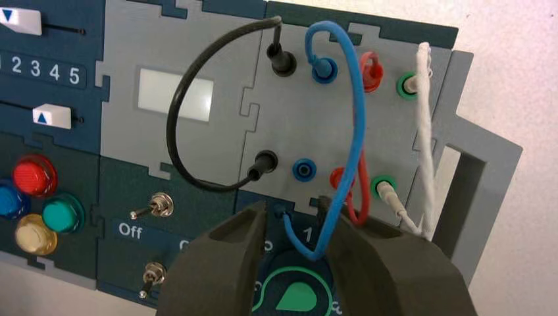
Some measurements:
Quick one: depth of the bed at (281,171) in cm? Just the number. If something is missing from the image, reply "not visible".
not visible

Along the viewing direction, how far away is the green-marked knob at (297,292) in cm? Just the number. If something is missing from the image, reply "not visible".
15.9

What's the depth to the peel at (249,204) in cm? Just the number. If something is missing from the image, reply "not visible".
not visible

I want to know how far the grey panel at (191,33) is from the camera. Answer in cm. Just the number. If something is missing from the image, reply "not visible".
16.1

